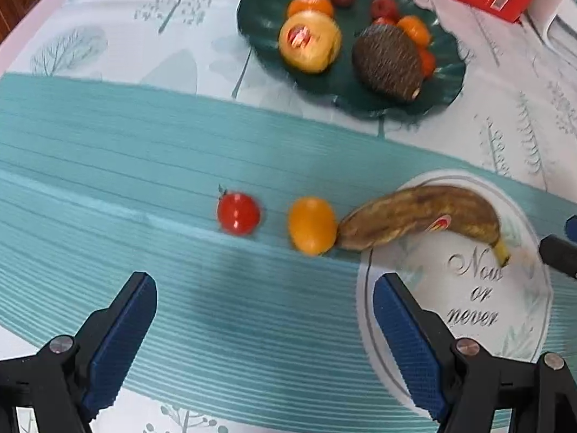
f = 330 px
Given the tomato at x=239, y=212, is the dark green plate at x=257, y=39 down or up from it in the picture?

up

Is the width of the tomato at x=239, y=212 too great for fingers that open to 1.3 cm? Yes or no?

yes

